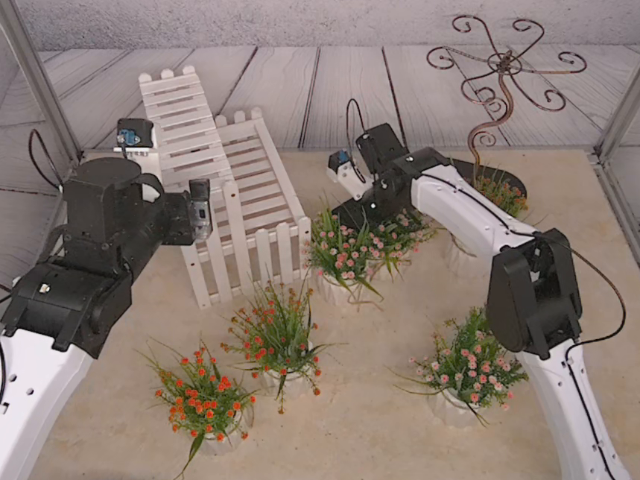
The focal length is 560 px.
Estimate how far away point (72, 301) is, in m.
0.46
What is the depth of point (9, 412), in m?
0.42
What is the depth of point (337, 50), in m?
1.08
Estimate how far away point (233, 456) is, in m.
0.83
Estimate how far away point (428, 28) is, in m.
1.05
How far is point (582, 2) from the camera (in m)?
1.01
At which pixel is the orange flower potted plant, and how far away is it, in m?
(201, 405), 0.722 m
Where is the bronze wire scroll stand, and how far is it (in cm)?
(502, 65), 92.5 cm
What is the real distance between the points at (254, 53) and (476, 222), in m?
0.59
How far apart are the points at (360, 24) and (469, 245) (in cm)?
52.3
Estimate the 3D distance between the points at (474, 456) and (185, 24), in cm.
87.1
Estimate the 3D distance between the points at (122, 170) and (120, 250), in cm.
7.7
